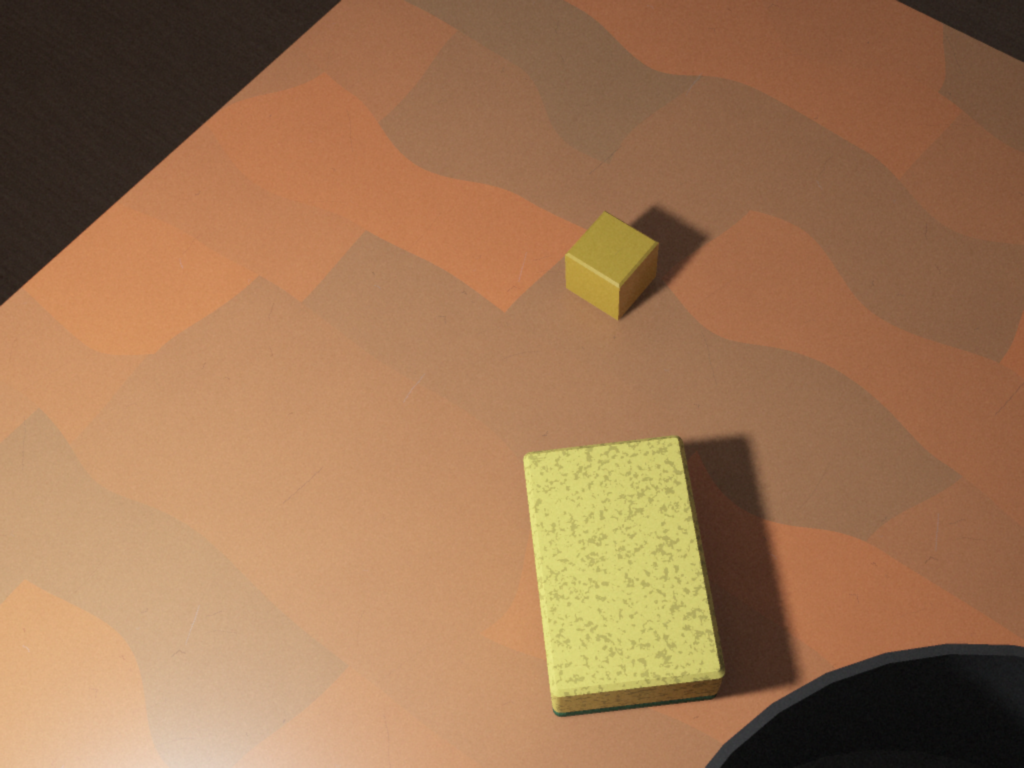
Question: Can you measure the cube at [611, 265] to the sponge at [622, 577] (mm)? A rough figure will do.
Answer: 135 millimetres

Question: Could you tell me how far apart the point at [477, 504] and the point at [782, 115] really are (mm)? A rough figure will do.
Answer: 236 millimetres

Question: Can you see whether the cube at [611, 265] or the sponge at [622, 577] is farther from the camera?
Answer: The cube

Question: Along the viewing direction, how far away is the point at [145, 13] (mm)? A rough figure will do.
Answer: 1804 millimetres

